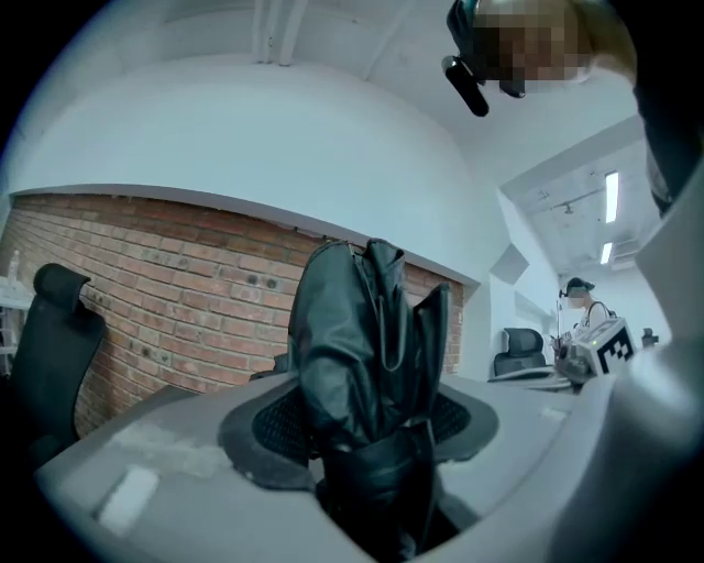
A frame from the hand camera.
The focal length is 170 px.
The estimated depth of the umbrella at (367,363) from the camera is 8.3 centimeters.
The scene depth at pixel (365,135) is 67.2 centimeters.
The distance of pixel (421,183) from the umbrella at (367,363) is about 94.7 centimeters.
The estimated distance from pixel (493,299) to pixel (231,224) is 128.1 centimeters.
Measured from the camera, the closer of pixel (493,299) and pixel (332,170) is pixel (332,170).
Pixel (332,170) and pixel (244,277) sit about 51.4 centimeters from each other.
The estimated depth of pixel (421,183) from the camera is 75.2 centimeters.
